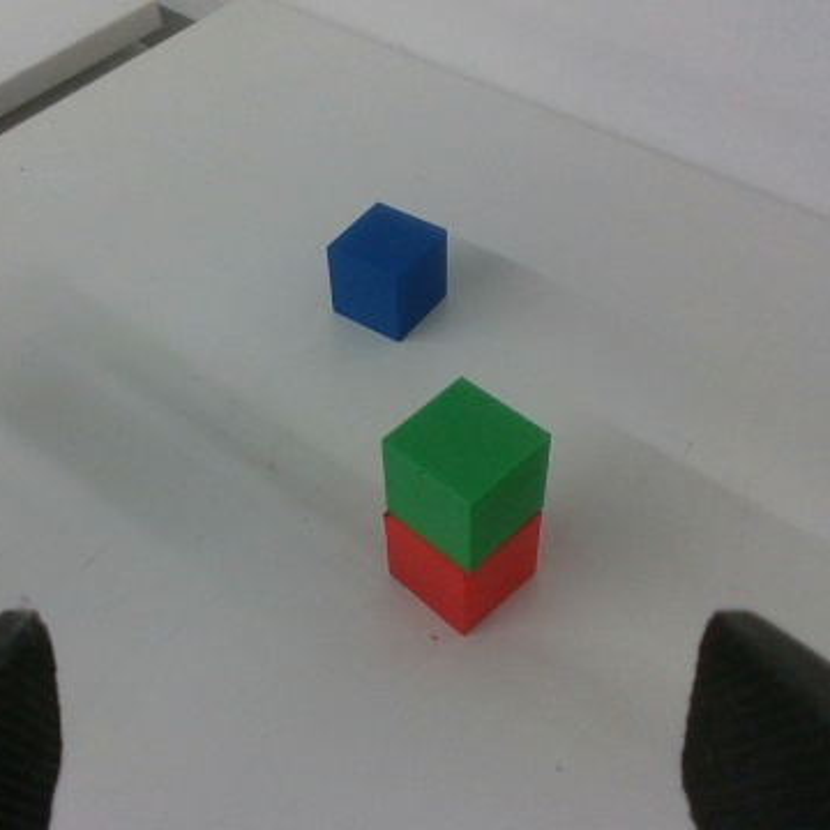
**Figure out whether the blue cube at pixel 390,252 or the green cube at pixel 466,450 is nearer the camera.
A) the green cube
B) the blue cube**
A

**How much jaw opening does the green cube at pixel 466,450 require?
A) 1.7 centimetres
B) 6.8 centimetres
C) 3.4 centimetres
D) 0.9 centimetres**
B

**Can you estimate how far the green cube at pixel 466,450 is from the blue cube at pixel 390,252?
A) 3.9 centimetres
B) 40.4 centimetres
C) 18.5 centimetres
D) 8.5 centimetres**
C

